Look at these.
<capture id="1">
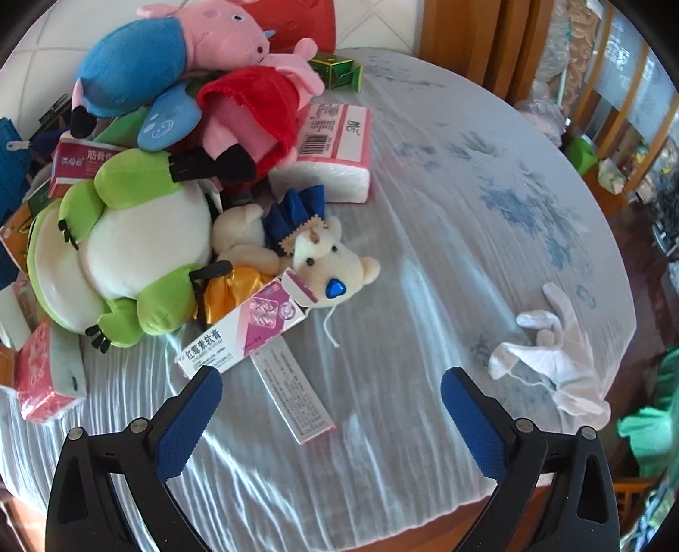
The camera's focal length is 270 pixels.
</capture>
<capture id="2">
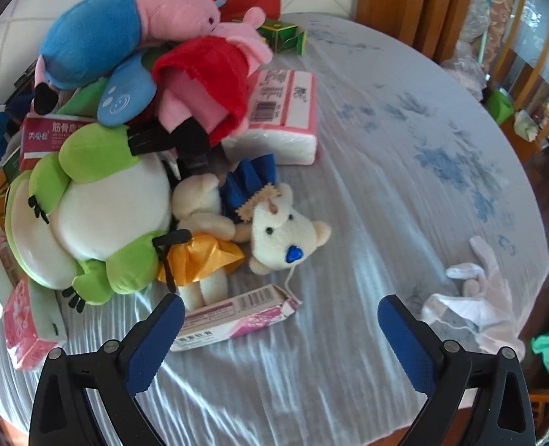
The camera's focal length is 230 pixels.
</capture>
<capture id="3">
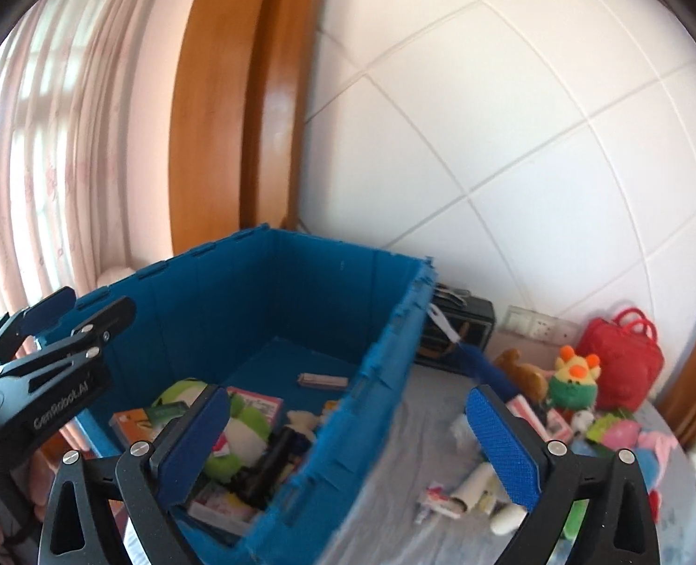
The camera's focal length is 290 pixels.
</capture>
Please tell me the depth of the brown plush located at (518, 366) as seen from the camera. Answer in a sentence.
The distance between the lens and the brown plush located at (518, 366) is 52.8 cm.

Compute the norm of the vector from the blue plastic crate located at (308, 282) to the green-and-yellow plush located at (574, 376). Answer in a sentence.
Going straight from the blue plastic crate located at (308, 282) to the green-and-yellow plush located at (574, 376) covers 62.6 cm.

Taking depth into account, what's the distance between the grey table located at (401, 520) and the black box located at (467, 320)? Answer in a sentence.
The vector from the grey table located at (401, 520) to the black box located at (467, 320) has a length of 43.6 cm.

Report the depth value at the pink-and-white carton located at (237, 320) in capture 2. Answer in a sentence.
Measured from the camera, the pink-and-white carton located at (237, 320) in capture 2 is 14.6 cm away.

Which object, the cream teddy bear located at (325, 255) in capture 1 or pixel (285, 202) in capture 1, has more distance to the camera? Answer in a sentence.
Comparing the cream teddy bear located at (325, 255) in capture 1 with pixel (285, 202) in capture 1, the object at greater depth is pixel (285, 202) in capture 1.

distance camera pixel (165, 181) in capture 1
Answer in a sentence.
Pixel (165, 181) in capture 1 is at a depth of 13.9 cm.

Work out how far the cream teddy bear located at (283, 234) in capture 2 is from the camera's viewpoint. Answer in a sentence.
The camera is separated from the cream teddy bear located at (283, 234) in capture 2 by 15.9 cm.

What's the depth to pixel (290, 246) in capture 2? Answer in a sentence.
In camera coordinates, pixel (290, 246) in capture 2 has a depth of 15.9 cm.

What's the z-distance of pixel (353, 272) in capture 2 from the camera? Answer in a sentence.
The distance between the lens and pixel (353, 272) in capture 2 is 17.9 cm.

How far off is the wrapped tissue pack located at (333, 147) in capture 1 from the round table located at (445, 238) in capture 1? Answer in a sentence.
The round table located at (445, 238) in capture 1 and the wrapped tissue pack located at (333, 147) in capture 1 are 12.2 cm apart.

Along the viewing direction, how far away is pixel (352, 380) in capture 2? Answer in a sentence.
From where the picture was taken, pixel (352, 380) in capture 2 is about 14.2 cm away.

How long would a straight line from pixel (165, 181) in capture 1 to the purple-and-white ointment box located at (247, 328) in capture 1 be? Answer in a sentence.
The 3D distance between pixel (165, 181) in capture 1 and the purple-and-white ointment box located at (247, 328) in capture 1 comes to 11.1 cm.

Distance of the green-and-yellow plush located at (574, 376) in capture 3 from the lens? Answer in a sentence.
In camera coordinates, the green-and-yellow plush located at (574, 376) in capture 3 has a depth of 43.8 cm.

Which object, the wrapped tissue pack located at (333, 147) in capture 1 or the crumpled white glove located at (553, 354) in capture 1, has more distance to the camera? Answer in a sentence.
Depth comparison of the wrapped tissue pack located at (333, 147) in capture 1 and the crumpled white glove located at (553, 354) in capture 1: the farther is the wrapped tissue pack.

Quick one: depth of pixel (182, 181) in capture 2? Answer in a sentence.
Measured from the camera, pixel (182, 181) in capture 2 is 18.2 cm away.

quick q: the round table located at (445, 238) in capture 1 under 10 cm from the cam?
no

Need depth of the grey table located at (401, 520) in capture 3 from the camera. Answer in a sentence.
The grey table located at (401, 520) in capture 3 appears at a camera distance of 31.9 cm.

